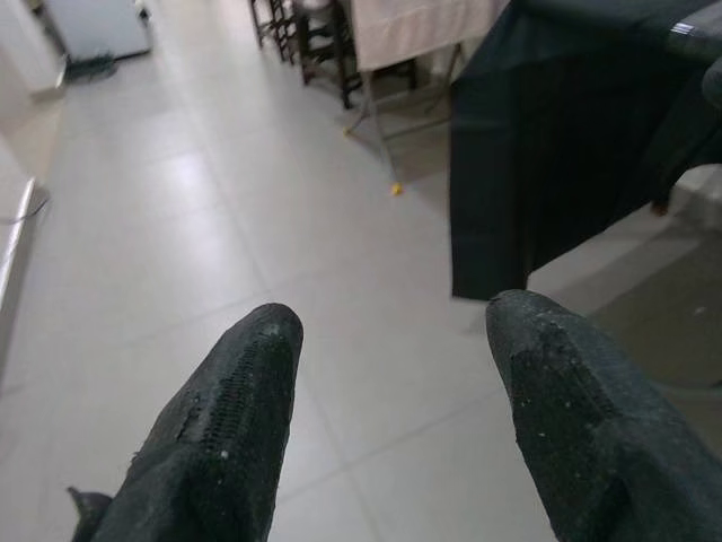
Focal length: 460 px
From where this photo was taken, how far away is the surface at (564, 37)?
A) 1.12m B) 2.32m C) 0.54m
C)
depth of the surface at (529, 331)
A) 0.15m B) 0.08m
B)
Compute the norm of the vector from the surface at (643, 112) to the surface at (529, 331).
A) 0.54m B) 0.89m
B)
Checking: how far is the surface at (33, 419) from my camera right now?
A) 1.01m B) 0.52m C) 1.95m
A)
